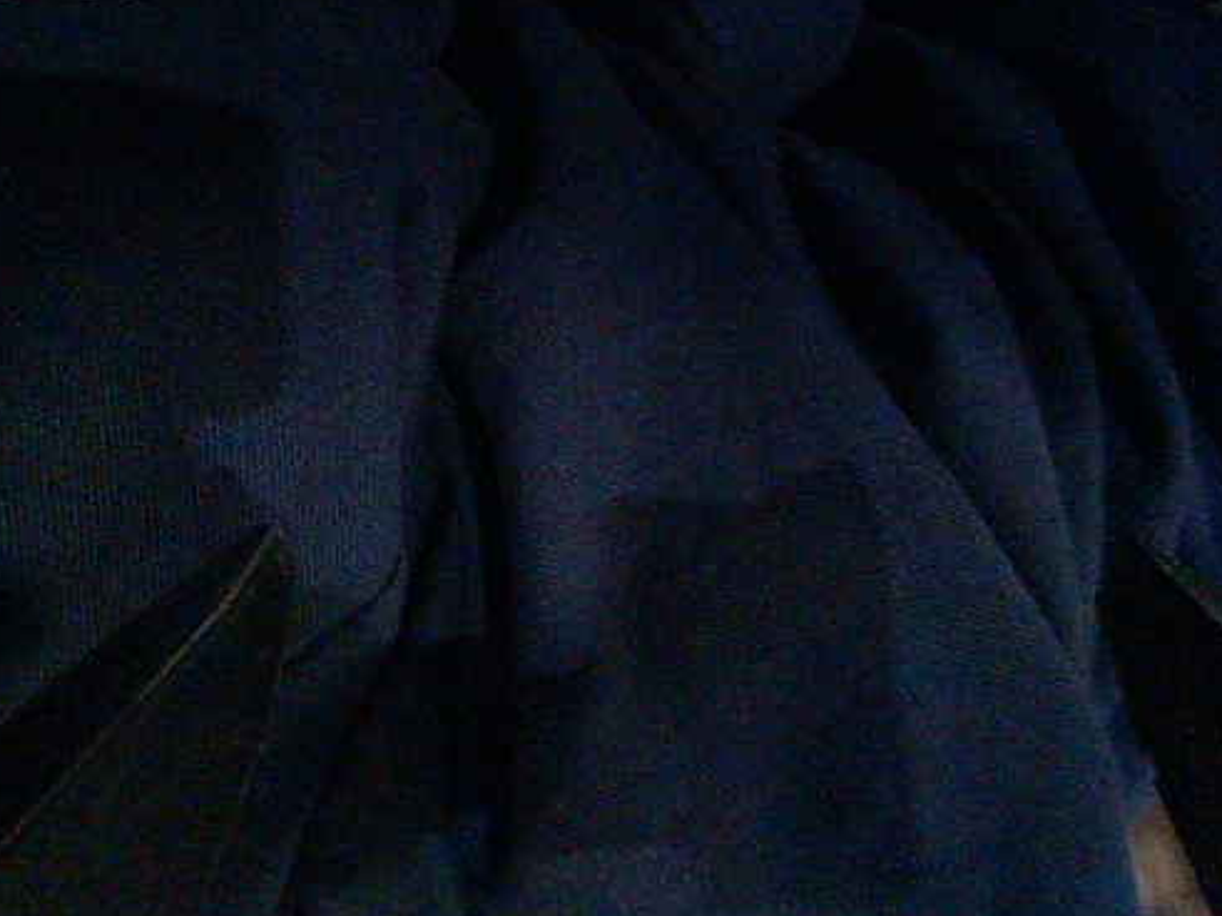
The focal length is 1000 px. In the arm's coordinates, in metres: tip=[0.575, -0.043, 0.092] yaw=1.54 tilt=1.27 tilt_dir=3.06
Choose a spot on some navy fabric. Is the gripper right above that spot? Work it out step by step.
Navy fabric: at (673, 518)
Going straight down, the gripper lands at: (628, 693)
Offset right in the image ~ 0.004 m
Offset up in the image ~ 0.022 m
Image right, in the arm's axes = (cos(yaw), sin(yaw)) = (cos(1.54), sin(1.54)) = (0.031, 1.000)
Image up, in the arm's axes = (-sin(yaw), cos(yaw)) = (-1.000, 0.031)
Move = offset right * image right + offset up * image up = 0.004 * (0.031, 1.000) + 0.022 * (-1.000, 0.031) = (-0.022, 0.005) m
Goal = tip + move = (0.575, -0.043) + (-0.022, 0.005) = (0.553, -0.038) m
Distance to move = sqrt((-0.022)**2 + 0.005**2) = 0.023 m
Lined up (within 0.02 m)? 0.023 >= 0.02, so no
